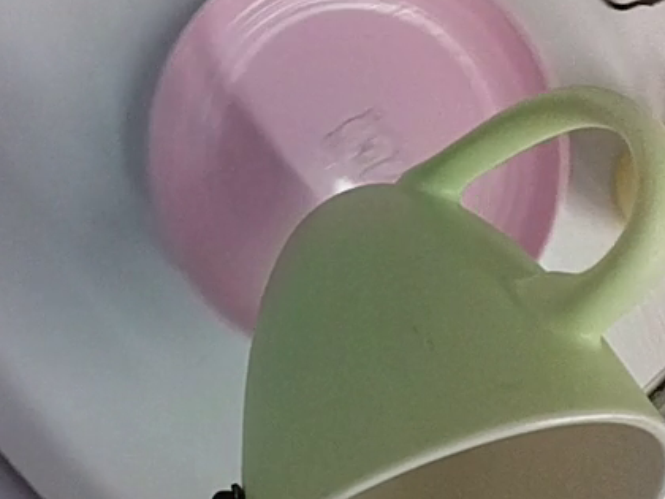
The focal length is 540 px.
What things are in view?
A mug and a plate on a white surface
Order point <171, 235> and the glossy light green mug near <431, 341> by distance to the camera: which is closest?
The glossy light green mug near <431, 341>.
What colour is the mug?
The mug is light green.
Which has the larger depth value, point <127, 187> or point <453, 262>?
Point <127, 187>.
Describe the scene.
A light green mug is seen close up, tilted with its opening toward the bottom right of the photo. Behind it, a round pink plate lies on a white surface. Small parts of other objects show at the right edge.
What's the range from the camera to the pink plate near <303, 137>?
25.1 cm.
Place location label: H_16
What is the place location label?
H_16
